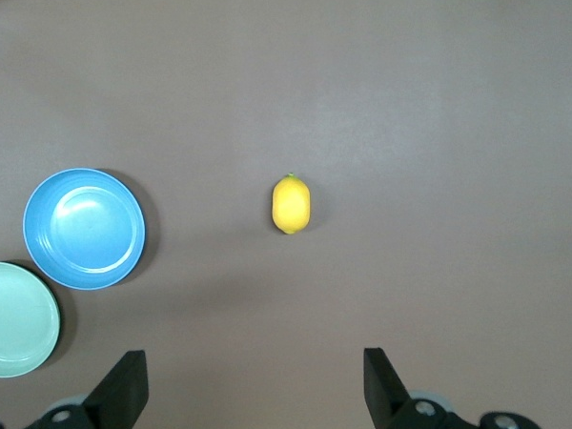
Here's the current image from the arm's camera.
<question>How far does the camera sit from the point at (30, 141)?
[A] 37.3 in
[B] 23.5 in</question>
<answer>[B]</answer>
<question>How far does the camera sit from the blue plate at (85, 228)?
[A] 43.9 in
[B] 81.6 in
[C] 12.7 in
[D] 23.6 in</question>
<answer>[D]</answer>
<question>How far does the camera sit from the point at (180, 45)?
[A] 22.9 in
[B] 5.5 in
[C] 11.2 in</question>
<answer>[A]</answer>
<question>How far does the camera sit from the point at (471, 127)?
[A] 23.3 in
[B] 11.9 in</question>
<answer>[A]</answer>
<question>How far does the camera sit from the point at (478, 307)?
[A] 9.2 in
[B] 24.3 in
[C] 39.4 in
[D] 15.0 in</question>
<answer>[B]</answer>
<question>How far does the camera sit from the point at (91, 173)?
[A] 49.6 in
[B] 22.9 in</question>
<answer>[B]</answer>
